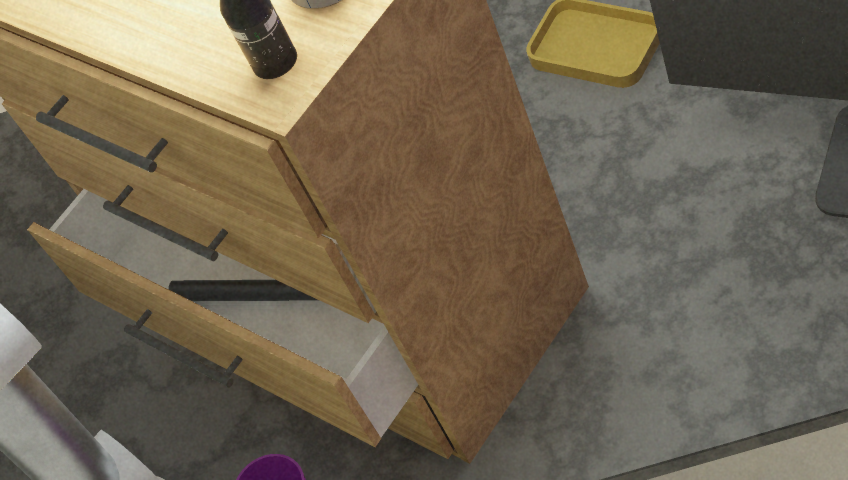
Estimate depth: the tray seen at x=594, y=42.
Around 2.12m

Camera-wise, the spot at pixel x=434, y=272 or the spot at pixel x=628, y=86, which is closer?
The spot at pixel x=434, y=272

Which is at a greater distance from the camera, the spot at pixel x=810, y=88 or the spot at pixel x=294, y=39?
The spot at pixel x=810, y=88

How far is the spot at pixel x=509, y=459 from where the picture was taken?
Around 1.79m

